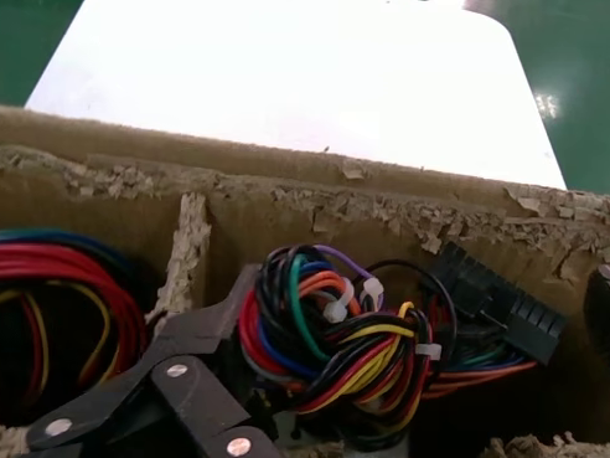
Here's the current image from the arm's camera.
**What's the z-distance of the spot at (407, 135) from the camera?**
622 mm, roughly.

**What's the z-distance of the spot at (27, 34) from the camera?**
1851 mm, roughly.

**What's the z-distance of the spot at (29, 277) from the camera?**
172 mm, roughly.

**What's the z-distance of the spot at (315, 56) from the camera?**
698 mm, roughly.

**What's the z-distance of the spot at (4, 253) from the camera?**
171 mm, roughly.

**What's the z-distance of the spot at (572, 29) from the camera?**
2346 mm, roughly.

